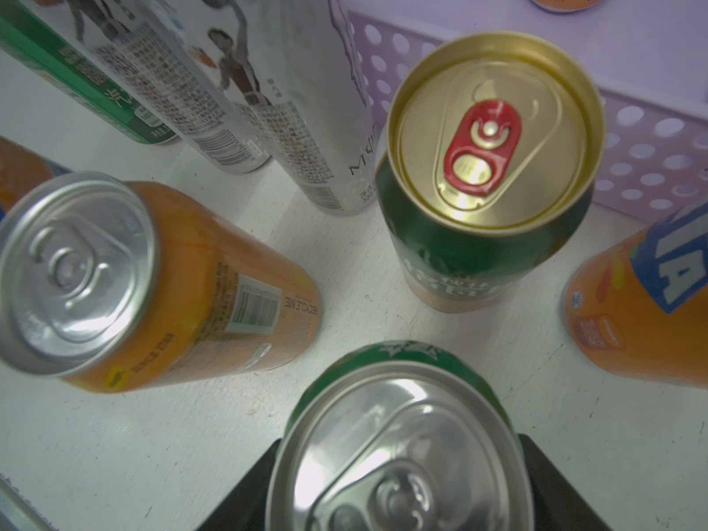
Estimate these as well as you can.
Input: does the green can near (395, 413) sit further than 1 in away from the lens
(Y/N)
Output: Y
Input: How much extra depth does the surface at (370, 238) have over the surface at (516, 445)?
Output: 5.2 in
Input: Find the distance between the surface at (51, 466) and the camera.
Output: 8.1 in
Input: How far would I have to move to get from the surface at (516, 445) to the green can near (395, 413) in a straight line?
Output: 1.1 in
